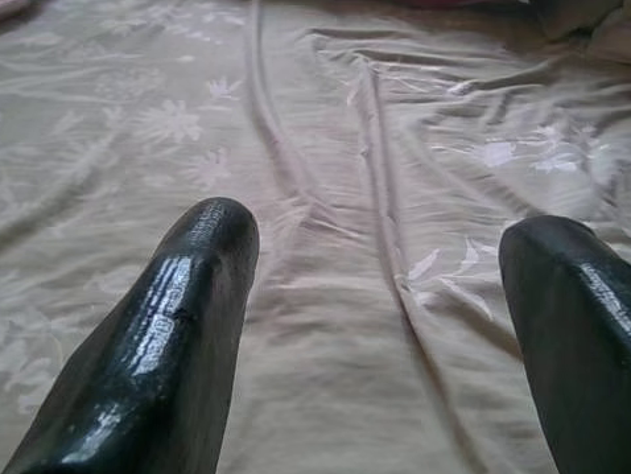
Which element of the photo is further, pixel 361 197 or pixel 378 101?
pixel 378 101

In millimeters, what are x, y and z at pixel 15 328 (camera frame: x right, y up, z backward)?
(-226, -68, -413)

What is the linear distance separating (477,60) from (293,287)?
1.715ft

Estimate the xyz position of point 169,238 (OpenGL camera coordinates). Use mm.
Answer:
(-23, 0, -87)

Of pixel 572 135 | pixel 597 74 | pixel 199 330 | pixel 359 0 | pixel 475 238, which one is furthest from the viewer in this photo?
pixel 359 0

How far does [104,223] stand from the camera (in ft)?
1.641

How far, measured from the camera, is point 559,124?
0.661m

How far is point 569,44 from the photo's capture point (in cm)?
82.2

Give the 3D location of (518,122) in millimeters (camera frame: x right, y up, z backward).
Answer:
(259, 147, -666)

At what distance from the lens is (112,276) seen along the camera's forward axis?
1.487 ft

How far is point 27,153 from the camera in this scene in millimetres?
573

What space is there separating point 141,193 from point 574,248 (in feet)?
1.654

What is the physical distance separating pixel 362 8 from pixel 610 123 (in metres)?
0.452

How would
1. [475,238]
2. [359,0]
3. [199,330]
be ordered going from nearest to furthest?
[199,330] < [475,238] < [359,0]

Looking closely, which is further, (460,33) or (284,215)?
(460,33)

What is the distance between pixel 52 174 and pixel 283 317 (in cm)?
30.0

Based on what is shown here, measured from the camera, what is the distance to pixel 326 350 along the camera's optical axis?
401 mm

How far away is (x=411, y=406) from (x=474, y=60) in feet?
1.920

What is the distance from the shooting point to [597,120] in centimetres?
67.3

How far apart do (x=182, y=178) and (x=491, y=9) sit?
26.11 inches

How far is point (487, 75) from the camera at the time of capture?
2.441 ft

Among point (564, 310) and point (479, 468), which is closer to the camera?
point (564, 310)

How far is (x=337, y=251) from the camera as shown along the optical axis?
18.78 inches
